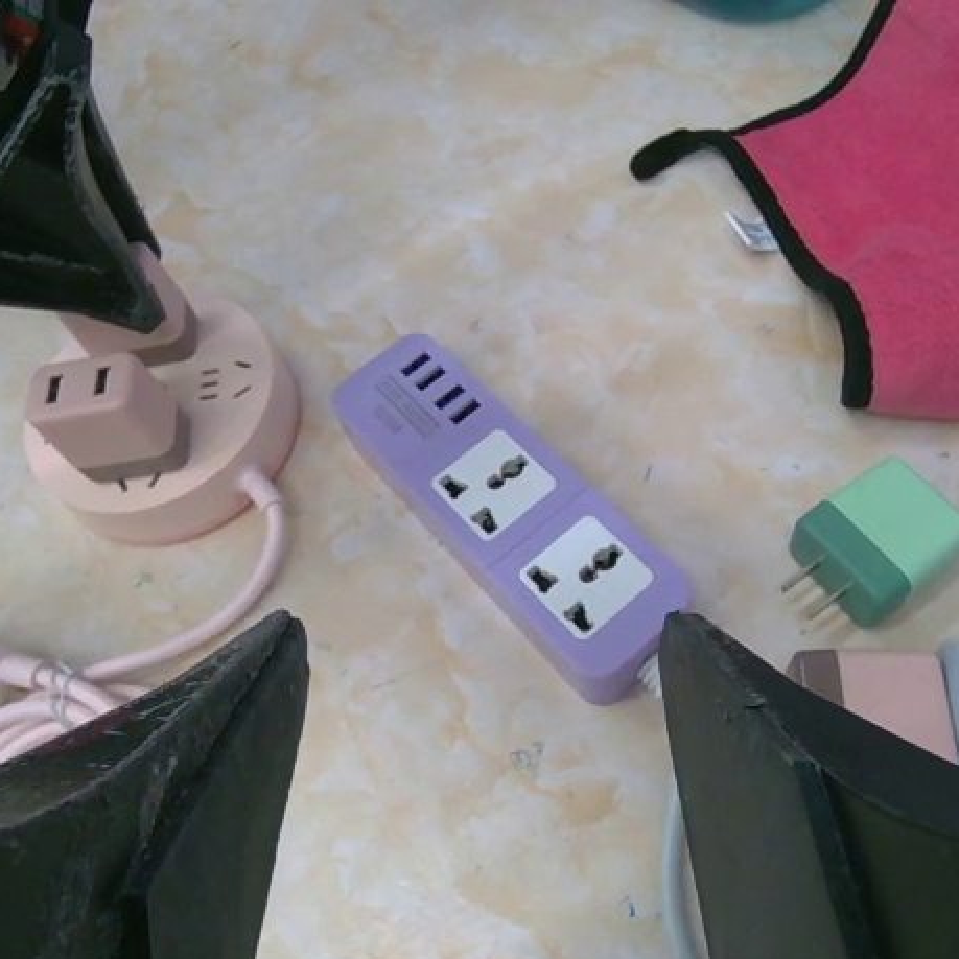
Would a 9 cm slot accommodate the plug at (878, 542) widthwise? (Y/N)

Y.

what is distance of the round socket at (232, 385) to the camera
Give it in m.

Approximately 0.366 m.

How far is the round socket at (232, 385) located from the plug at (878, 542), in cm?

Best guess: 25.1 cm.

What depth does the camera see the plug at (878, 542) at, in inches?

Its depth is about 11.8 in.

